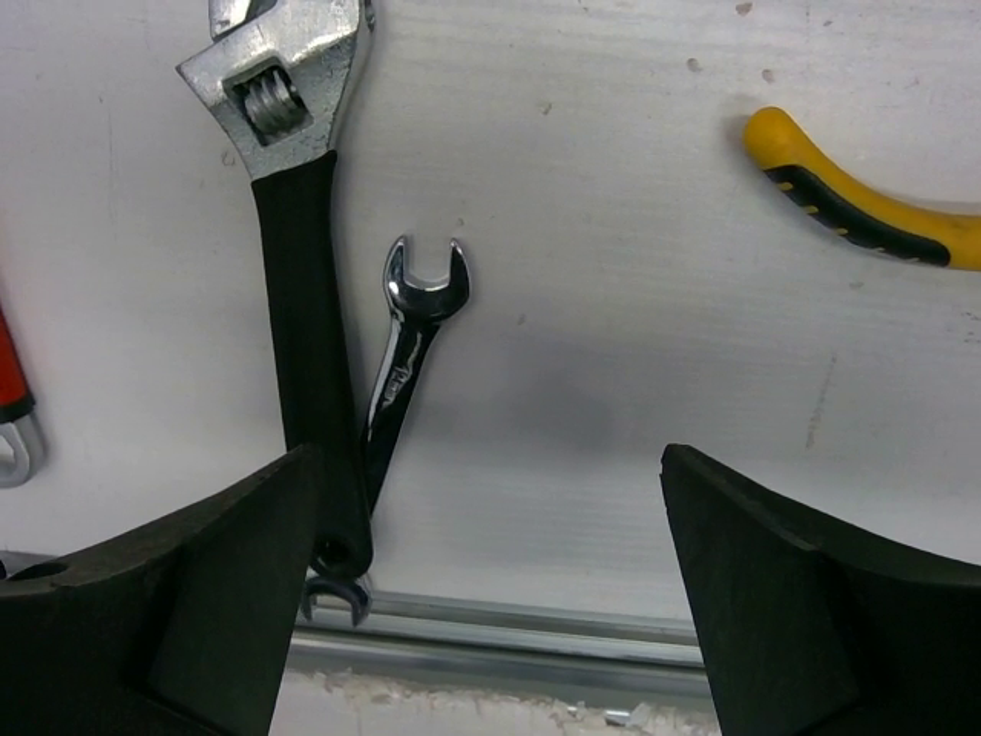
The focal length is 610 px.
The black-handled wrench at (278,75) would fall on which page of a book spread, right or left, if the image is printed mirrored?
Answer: right
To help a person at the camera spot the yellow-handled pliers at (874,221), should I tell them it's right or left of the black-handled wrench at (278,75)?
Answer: right
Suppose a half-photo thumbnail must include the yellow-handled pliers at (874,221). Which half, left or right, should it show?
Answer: right
